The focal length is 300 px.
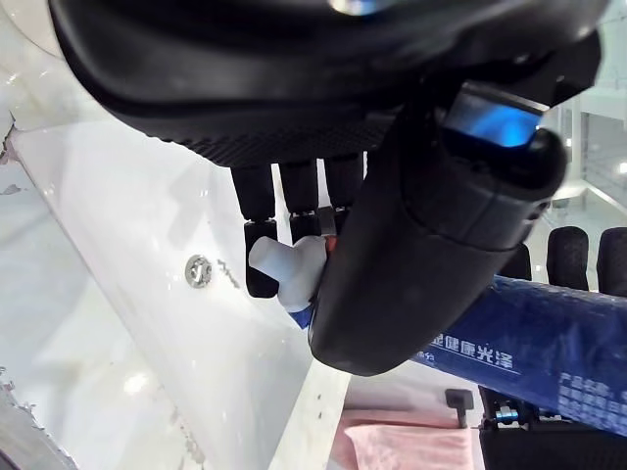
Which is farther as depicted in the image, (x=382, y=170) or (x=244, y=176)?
(x=244, y=176)

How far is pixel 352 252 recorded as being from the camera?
7.2 centimetres

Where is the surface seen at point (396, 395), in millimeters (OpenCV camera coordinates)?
(157, 341, 684)

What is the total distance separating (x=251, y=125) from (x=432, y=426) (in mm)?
785

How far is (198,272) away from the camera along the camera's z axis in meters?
0.430

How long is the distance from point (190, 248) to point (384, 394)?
0.542 meters

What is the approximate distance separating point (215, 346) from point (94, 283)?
0.736 feet

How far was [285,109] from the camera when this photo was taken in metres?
0.062

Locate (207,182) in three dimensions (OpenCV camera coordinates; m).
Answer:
(-0.169, -0.089, 0.418)

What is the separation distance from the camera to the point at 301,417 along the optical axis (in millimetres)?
486

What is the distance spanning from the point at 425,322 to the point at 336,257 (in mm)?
28

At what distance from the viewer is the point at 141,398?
276mm

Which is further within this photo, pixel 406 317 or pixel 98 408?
pixel 98 408

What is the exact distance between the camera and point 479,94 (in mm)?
51

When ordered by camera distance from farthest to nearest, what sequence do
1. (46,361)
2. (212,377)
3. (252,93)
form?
(212,377) → (46,361) → (252,93)

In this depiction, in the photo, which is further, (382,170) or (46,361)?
(46,361)

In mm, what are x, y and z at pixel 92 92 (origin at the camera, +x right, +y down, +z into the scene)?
(-48, -32, 61)

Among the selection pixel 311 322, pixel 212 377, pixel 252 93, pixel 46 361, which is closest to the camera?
pixel 252 93

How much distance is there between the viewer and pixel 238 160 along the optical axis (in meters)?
0.091

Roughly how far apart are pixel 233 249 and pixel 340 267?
16.15 inches

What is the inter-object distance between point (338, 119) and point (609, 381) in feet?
0.388

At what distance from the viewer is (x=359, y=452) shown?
75.0 cm

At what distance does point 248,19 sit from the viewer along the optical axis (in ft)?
0.153
